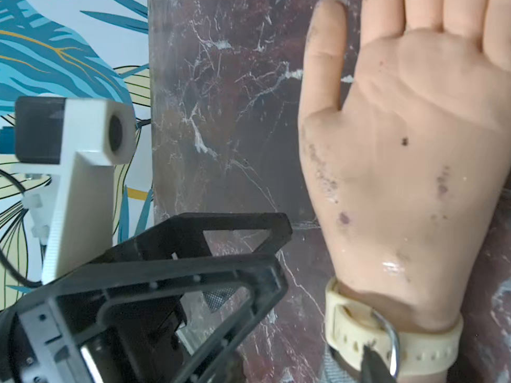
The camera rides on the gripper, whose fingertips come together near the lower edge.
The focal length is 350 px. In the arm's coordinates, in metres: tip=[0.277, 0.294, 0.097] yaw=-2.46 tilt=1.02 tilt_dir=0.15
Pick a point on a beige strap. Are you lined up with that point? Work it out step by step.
Beige strap: at (428, 352)
Spot straight below the gripper: (428, 316)
Offset right in the image ≈ 0.001 m
Offset up in the image ≈ -0.012 m
Image right, in the arm's axes = (cos(yaw), sin(yaw)) = (cos(-2.46), sin(-2.46)) = (-0.777, -0.630)
Image up, in the arm's axes = (-sin(yaw), cos(yaw)) = (0.630, -0.777)
Move = offset right × image right + offset up × image up = 0.001 × (-0.777, -0.630) + (-0.012) × (0.630, -0.777) = (-0.008, 0.009) m
New position = tip + move = (0.277, 0.294) + (-0.008, 0.009) = (0.269, 0.303) m
Length of the move = √((-0.008)² + 0.009²) = 0.012 m
Lined up (within 0.02 m)? 0.012 < 0.02, so yes
